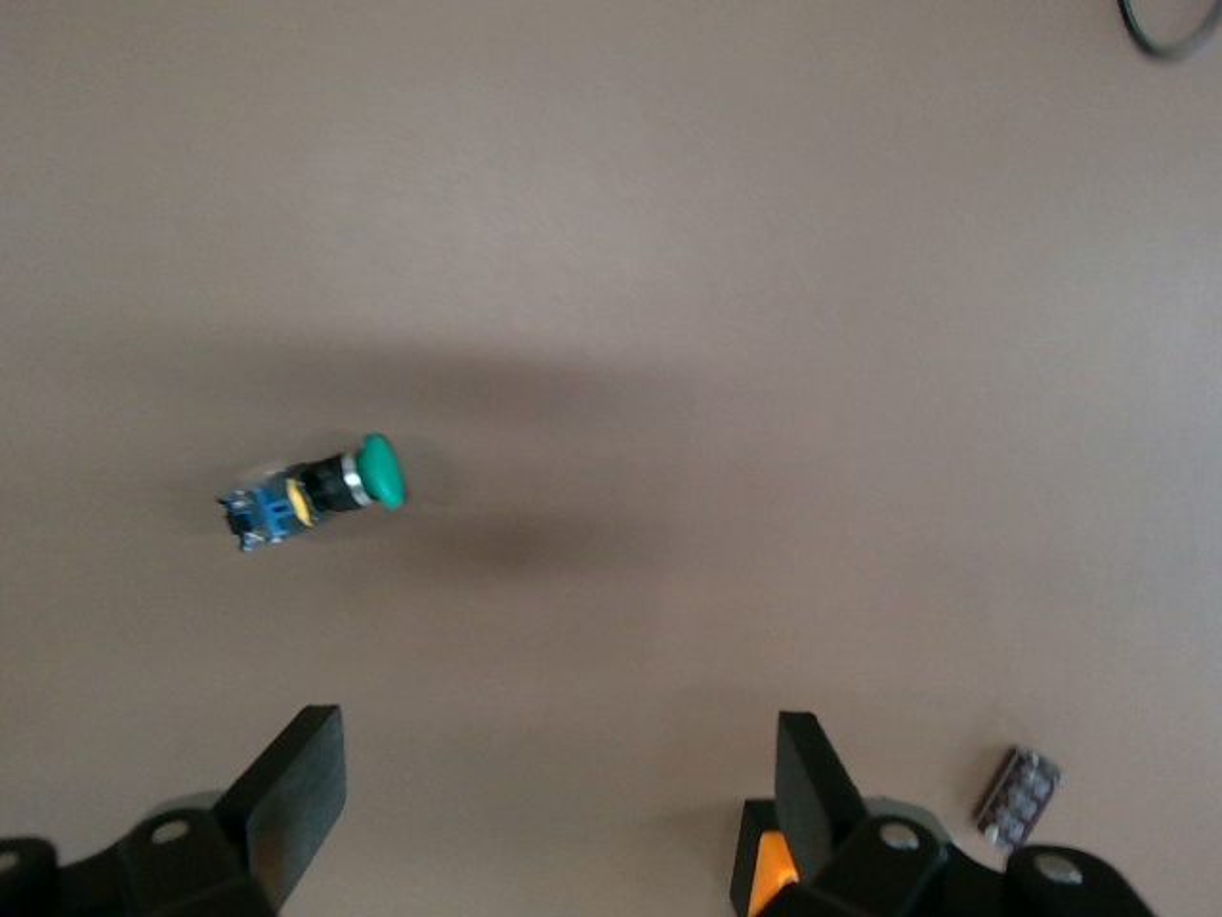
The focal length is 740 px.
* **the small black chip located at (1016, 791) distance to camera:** 0.48 m
